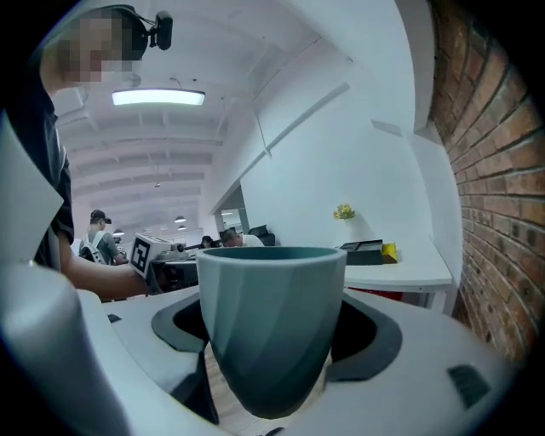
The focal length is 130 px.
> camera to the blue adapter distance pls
blue adapter not found
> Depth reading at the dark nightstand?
not in view
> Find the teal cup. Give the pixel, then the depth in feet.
272,324, 0.2 feet
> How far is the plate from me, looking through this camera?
plate not found
